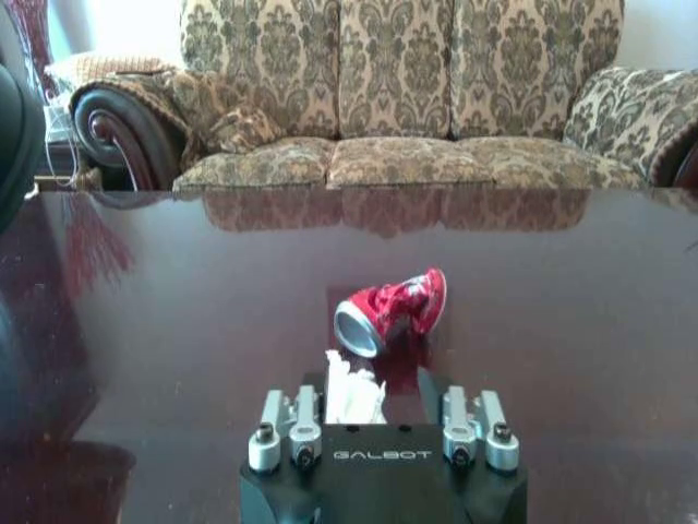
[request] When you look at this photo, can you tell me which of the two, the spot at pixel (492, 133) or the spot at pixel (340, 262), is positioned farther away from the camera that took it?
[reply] the spot at pixel (492, 133)
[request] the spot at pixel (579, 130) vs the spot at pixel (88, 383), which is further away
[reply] the spot at pixel (579, 130)
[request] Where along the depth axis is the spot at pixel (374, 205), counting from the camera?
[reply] about 0.739 meters
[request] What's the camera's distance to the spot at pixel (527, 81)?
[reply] about 1.609 meters
